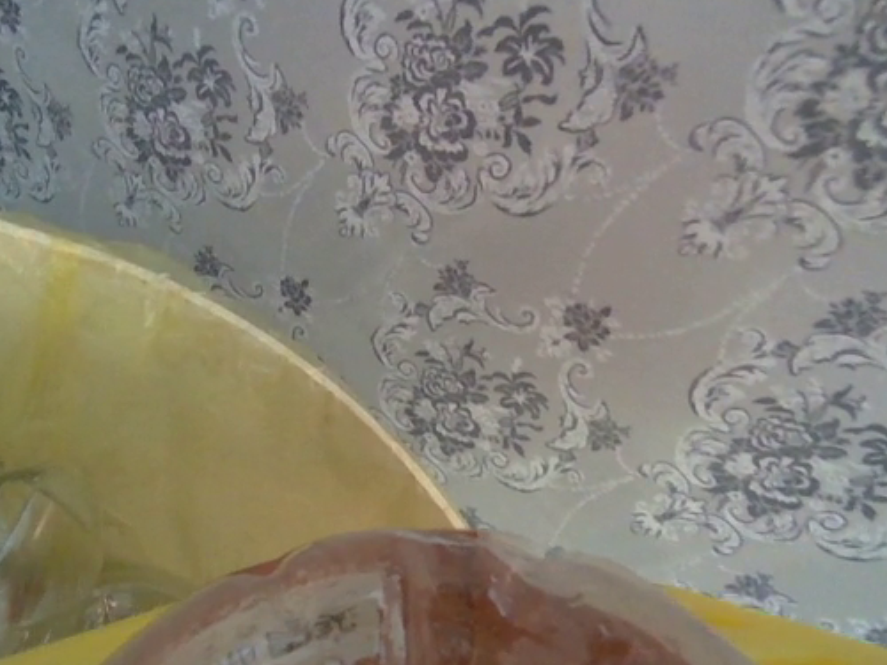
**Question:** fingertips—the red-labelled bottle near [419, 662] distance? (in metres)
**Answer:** That's about 0.027 m.

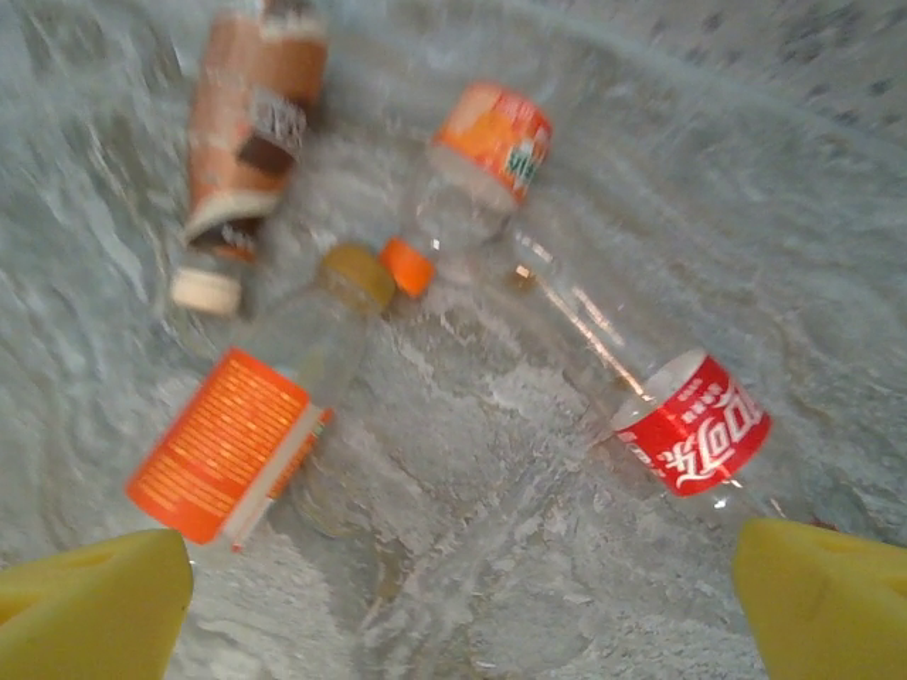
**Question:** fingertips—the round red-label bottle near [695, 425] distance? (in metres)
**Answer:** That's about 0.193 m.

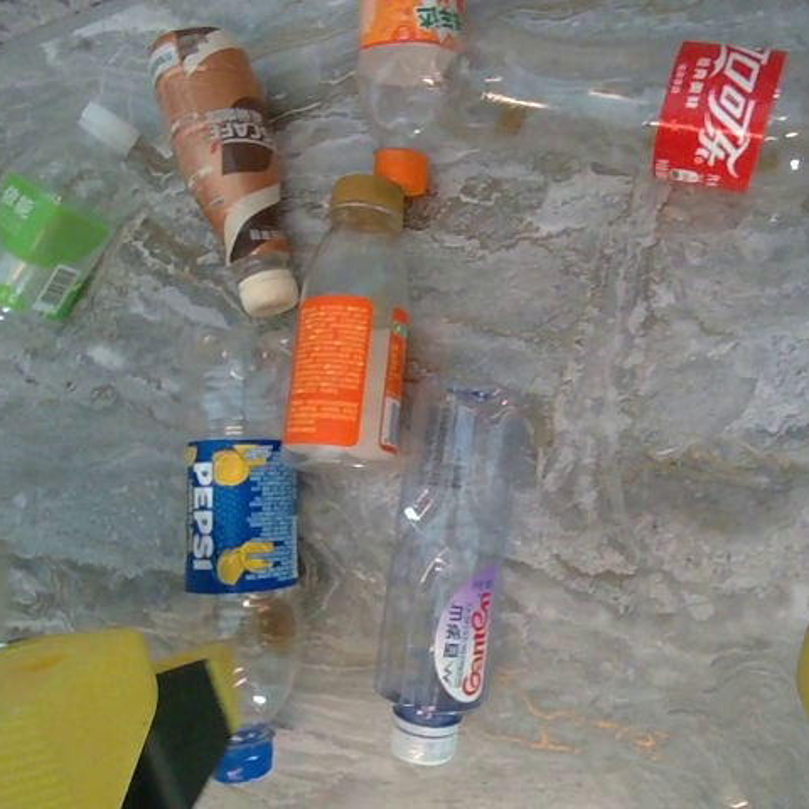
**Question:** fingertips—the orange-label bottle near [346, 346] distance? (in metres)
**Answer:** That's about 0.245 m.

